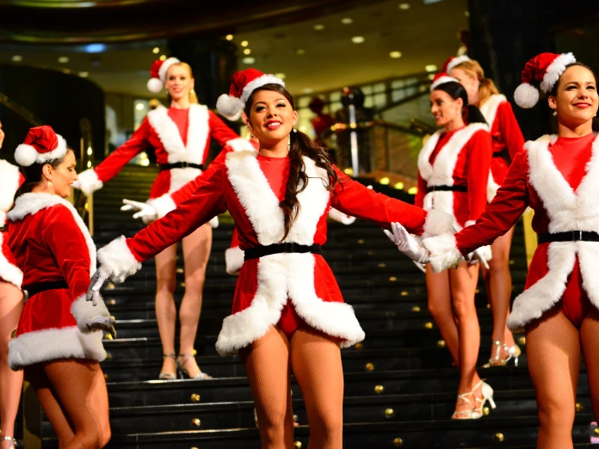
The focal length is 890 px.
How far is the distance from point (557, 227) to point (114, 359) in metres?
3.51

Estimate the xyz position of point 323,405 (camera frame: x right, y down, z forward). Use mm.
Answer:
(91, 694, 3423)

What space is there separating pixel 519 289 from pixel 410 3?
10505 mm

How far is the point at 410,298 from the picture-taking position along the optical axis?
23.9ft

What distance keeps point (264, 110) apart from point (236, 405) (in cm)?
239

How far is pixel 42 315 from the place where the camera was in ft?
13.6

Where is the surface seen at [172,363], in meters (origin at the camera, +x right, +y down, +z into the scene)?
(-0.85, 0.93, 5.96)

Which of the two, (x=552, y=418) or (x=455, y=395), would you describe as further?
(x=455, y=395)

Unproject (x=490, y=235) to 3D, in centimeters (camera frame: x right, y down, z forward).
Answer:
(84, 5, 393)

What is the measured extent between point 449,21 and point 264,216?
605 inches

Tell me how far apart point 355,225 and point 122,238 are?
604 centimetres

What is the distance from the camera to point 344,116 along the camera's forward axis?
14.6m

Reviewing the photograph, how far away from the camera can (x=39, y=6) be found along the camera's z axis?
661 inches

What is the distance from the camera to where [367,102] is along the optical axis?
23.3m

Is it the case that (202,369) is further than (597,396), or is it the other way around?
(202,369)

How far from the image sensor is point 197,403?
18.3 feet

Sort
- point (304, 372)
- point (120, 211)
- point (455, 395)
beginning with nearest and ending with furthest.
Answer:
point (304, 372) → point (455, 395) → point (120, 211)

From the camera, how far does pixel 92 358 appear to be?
13.4 feet

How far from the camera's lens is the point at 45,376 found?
13.7ft

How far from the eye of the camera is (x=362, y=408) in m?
5.66

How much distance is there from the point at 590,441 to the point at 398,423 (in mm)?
1182

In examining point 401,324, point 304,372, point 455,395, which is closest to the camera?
point 304,372
